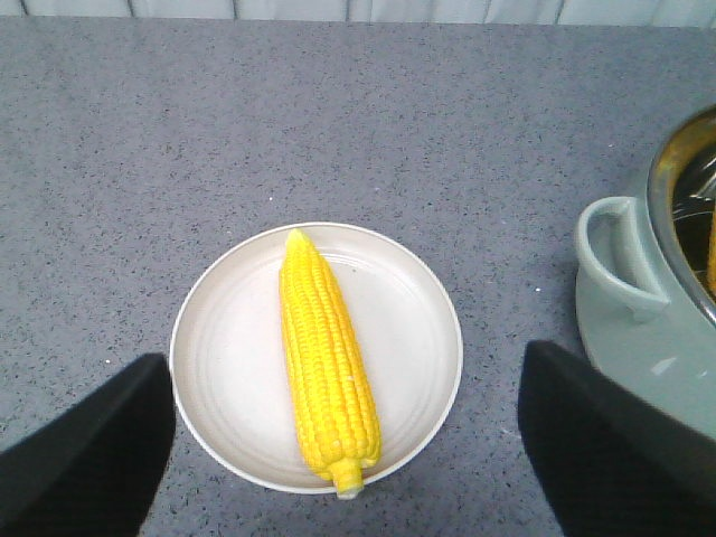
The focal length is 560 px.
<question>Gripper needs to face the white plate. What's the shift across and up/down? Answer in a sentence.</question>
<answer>Before approaching the white plate, the arm must first move 7.3cm left and 16.1cm down.</answer>
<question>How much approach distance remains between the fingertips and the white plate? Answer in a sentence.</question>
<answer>Ignoring sideways offset, the white plate is ahead of the fingertips along the gripper's pointing direction by 21.3cm.</answer>
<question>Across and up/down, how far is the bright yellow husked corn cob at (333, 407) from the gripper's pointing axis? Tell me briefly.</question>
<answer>Move 0.4cm left and 13.5cm down.</answer>
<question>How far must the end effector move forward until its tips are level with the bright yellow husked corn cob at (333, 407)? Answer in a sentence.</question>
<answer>The fingertips would draw level with the bright yellow husked corn cob at (333, 407) after a forward move of 16.6cm.</answer>
